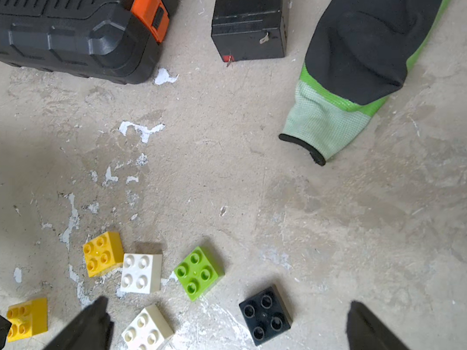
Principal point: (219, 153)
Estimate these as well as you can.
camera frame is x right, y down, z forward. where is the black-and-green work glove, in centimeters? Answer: (15.6, -13.0, 27.5)
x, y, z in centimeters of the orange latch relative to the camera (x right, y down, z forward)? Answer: (-8.0, -14.5, 31.6)
